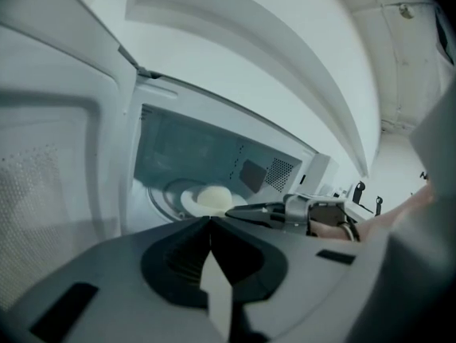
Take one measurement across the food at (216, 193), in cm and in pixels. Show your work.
True size ~ 5.2 cm
Edge pixels: (212, 208), (220, 185)
Apparent size = sqrt((220 - 212)**2 + (208 - 185)**2) = 24 px
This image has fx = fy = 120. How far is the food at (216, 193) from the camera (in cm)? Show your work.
Distance = focal length * true size / apparent size = 120 * 5.2 / 24 = 26.0 cm
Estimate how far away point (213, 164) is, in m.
0.437
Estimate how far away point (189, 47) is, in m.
0.352
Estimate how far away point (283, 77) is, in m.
0.495
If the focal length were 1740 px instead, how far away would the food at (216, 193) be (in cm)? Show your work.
Distance = focal length * true size / apparent size = 1740 * 5.2 / 24 = 377.0 cm
